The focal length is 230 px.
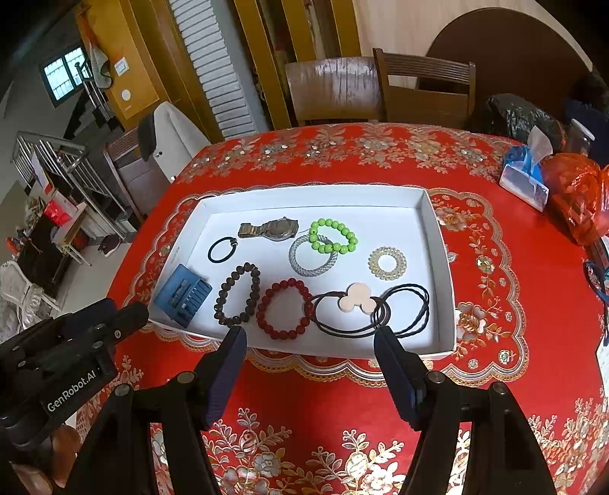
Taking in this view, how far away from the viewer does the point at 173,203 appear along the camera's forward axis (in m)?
0.42

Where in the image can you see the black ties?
(373, 309)

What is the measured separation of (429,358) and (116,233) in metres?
2.65

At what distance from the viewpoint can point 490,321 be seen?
0.19m

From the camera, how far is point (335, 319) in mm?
229

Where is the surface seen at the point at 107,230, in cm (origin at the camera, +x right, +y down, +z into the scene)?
(-210.9, -41.6, 178.4)

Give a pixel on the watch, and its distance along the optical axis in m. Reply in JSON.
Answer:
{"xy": [270, 229], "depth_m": 0.296}

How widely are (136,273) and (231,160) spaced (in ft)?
1.02

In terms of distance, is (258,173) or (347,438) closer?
(347,438)

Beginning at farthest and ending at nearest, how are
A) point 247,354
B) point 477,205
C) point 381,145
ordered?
point 381,145 → point 477,205 → point 247,354

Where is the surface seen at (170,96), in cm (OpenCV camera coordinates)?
(-60.0, -76.3, 68.3)

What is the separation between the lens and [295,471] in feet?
0.51

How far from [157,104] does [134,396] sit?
1.20m

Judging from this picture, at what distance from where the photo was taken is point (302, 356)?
0.711 feet

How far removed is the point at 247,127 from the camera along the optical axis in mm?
937

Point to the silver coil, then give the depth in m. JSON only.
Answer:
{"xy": [313, 256], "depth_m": 0.274}

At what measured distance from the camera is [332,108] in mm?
758

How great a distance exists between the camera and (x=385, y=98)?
61.4cm

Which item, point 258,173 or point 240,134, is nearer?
point 258,173

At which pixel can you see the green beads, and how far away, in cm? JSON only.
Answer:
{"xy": [334, 236], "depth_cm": 28.5}

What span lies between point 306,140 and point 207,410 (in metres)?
0.50
